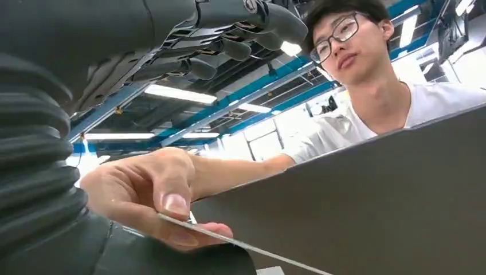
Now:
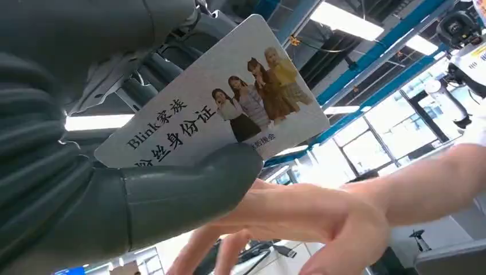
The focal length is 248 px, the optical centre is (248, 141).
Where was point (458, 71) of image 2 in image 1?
[334, 103]
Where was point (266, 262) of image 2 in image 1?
hidden
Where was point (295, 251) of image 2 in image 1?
hidden
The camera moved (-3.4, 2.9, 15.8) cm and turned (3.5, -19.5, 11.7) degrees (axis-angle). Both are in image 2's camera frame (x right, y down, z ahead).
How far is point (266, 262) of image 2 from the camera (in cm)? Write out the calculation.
Match in image 1: hidden, so can't triangulate
Depth by eye ≈ 43.4 cm
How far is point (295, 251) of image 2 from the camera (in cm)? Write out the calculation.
Match in image 1: hidden, so can't triangulate
Depth by eye ≈ 46.6 cm
